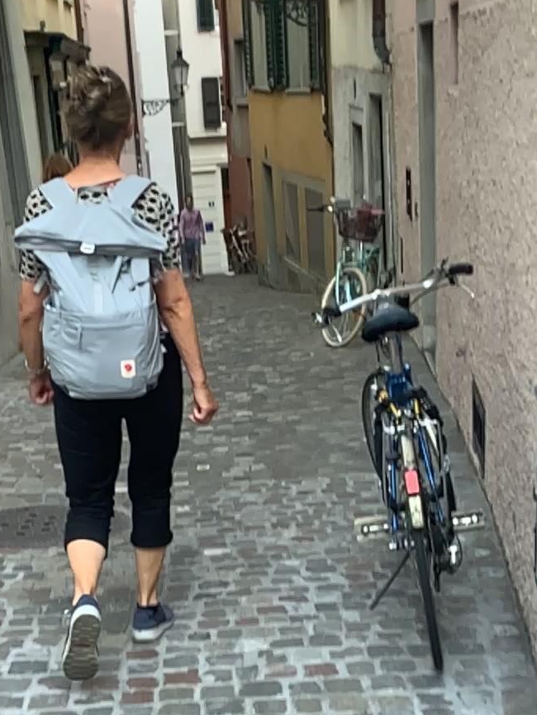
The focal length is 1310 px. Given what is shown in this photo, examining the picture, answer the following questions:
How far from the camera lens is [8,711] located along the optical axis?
10.4ft

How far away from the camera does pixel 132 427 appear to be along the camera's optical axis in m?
3.60

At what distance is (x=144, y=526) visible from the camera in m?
3.73

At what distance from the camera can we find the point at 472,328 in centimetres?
441

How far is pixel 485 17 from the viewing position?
12.7ft

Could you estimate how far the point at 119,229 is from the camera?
3.30 meters

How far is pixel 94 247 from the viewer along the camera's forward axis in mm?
3293

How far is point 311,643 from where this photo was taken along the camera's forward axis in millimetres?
3539

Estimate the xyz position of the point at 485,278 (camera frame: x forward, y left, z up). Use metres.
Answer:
(4.23, -0.69, 0.25)

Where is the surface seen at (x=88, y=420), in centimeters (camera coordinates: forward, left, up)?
(355, 48, -17)

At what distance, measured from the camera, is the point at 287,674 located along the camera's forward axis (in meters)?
3.34
